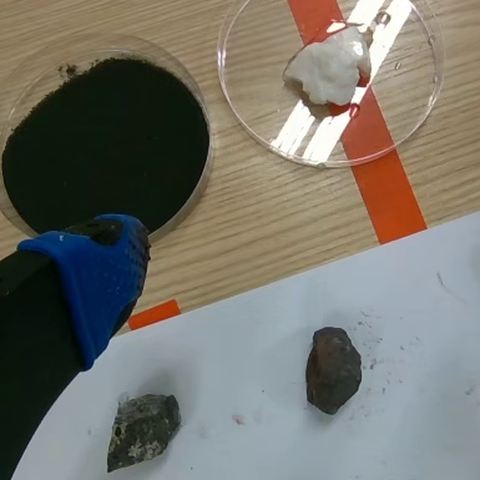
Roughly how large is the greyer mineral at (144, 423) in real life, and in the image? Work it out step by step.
True size ≈ 2.3 cm
Endpoints: (144, 395), (144, 460)
Size in pixels = 460 - 395 = 65 px
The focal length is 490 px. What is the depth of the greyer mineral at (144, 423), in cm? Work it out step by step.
Depth = focal length × true size / size in pixels = 490 × 2.3 / 65 = 17.3 cm
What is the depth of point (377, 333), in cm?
18.6
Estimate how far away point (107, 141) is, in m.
0.194
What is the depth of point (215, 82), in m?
0.202
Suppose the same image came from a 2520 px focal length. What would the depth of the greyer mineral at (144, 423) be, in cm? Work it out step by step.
Depth = focal length × true size / size in pixels = 2520 × 2.3 / 65 = 89.2 cm
